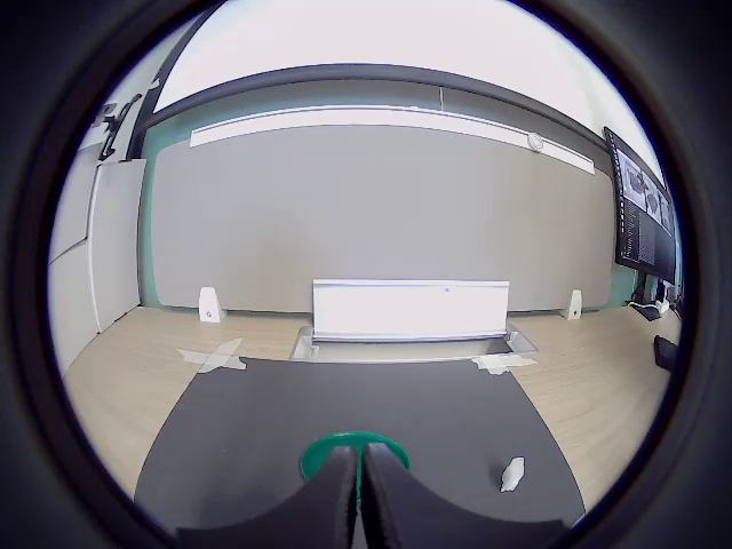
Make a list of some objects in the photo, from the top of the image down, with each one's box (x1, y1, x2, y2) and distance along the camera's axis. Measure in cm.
- gray desk partition: [152, 126, 614, 312]; 46.8 cm
- small white object: [527, 133, 543, 152]; 42.8 cm
- small white object: [199, 287, 226, 323]; 48.8 cm
- small white object: [560, 289, 582, 320]; 51.6 cm
- black desk mat: [135, 358, 584, 532]; 22.6 cm
- green plate: [301, 431, 411, 504]; 23.1 cm
- small white object: [501, 456, 525, 492]; 17.5 cm

